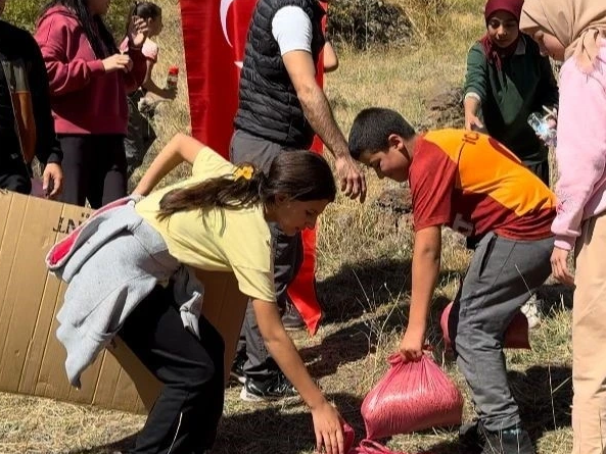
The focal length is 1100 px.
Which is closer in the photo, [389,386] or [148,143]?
[389,386]

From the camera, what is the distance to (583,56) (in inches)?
131

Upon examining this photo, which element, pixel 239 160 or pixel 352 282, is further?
pixel 352 282

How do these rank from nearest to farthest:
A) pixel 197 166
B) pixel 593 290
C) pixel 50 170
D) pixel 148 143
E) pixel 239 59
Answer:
pixel 593 290 → pixel 197 166 → pixel 50 170 → pixel 239 59 → pixel 148 143

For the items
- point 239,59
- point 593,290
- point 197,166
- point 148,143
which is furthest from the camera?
point 148,143

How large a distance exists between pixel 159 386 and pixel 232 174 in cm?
103

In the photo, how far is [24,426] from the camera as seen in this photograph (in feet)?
15.9

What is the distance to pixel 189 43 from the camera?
658 cm

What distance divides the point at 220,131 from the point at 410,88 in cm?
641

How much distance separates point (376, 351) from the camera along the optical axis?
17.9 feet

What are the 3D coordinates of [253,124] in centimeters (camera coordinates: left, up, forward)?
(22, 47, 511)

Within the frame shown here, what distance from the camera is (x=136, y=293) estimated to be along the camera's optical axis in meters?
3.73

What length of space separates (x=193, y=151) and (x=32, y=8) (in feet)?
42.8

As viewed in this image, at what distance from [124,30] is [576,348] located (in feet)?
45.5

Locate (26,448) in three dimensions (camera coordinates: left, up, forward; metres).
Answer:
(1.14, -0.92, 4.64)

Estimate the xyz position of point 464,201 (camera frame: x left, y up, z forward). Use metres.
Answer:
(-0.62, 0.10, 4.19)

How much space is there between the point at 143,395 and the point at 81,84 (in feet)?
6.61

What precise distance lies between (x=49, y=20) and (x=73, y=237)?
2272 millimetres

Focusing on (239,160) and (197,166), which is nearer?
(197,166)

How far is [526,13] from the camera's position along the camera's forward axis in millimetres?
3467

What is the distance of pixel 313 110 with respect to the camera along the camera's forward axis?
4.80m

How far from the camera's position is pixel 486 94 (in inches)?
228

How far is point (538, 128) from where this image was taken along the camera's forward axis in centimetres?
556
